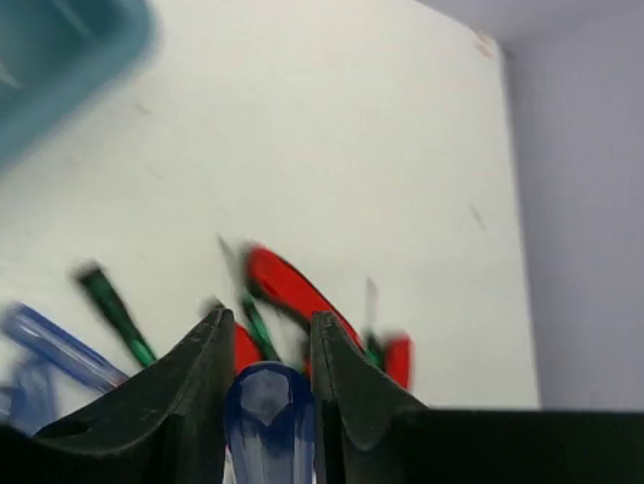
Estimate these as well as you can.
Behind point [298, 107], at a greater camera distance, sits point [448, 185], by 140 millimetres.
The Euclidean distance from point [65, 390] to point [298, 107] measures 309 millimetres.
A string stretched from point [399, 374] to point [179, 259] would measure 239 millimetres.
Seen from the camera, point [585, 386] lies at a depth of 727 millimetres.
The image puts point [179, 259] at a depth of 414 millimetres.
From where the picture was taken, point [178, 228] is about 417 millimetres away.
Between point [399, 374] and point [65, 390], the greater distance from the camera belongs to point [399, 374].
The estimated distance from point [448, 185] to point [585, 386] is 321 millimetres.
